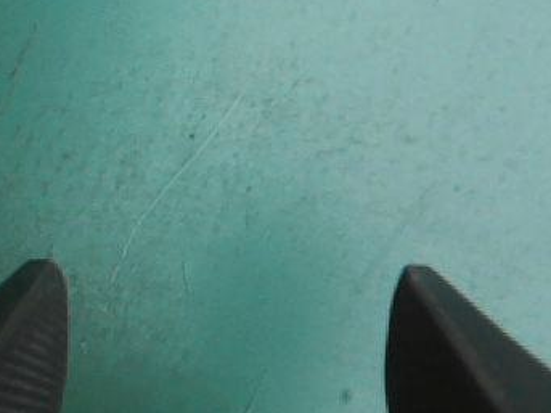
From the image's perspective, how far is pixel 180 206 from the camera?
1.033 ft

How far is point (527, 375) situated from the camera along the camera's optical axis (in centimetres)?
9.3

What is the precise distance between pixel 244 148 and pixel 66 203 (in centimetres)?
7.4

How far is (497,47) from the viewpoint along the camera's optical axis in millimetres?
320

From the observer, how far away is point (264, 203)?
0.316 meters

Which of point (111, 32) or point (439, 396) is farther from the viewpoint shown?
point (111, 32)

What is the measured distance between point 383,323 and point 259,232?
2.29 inches

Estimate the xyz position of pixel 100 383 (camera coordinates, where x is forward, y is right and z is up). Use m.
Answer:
(0.312, -0.067, -0.067)

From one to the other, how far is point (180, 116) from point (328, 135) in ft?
0.196

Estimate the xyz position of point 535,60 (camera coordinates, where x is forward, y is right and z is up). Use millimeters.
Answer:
(320, 103, 58)

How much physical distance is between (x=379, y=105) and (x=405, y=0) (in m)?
0.044

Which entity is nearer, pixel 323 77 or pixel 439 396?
pixel 439 396

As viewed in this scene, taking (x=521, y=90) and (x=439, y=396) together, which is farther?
(x=521, y=90)

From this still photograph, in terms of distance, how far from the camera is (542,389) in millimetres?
90

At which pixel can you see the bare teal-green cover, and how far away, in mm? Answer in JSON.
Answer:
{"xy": [269, 4], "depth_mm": 318}

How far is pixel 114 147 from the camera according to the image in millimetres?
315

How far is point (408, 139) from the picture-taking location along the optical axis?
31.8 cm

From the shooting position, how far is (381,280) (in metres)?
0.316
